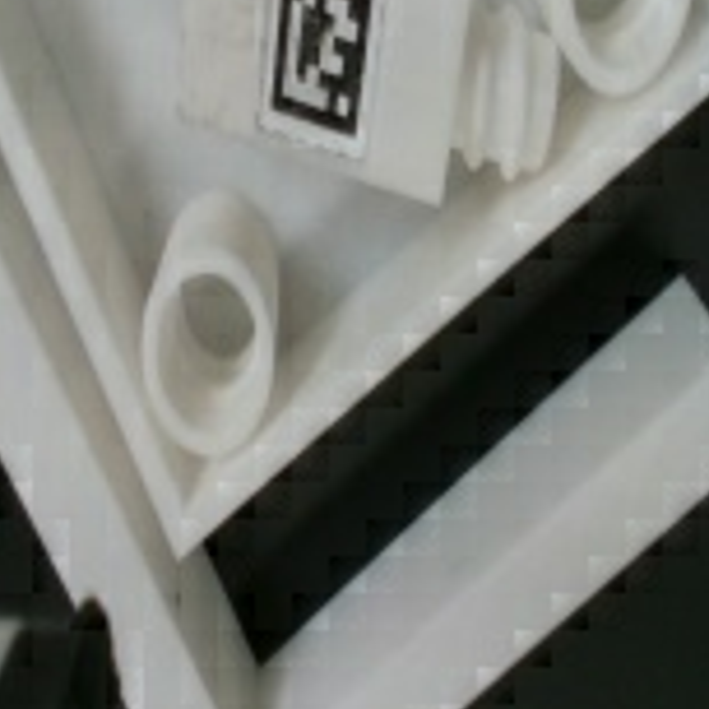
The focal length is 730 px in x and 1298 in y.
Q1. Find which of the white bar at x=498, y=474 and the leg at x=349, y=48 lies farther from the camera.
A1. the white bar

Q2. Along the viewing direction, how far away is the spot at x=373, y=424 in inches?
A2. 9.0 inches

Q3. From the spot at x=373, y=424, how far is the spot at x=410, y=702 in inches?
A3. 1.9 inches

